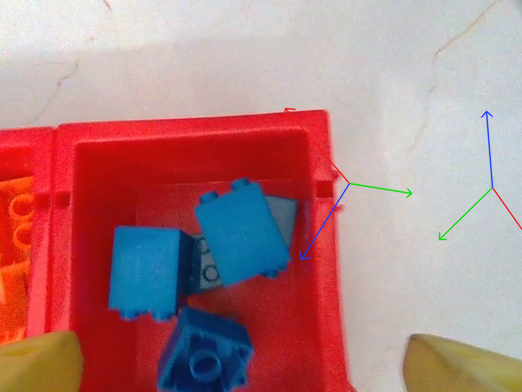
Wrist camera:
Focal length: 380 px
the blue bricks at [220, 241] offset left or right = Left 0.010 meters
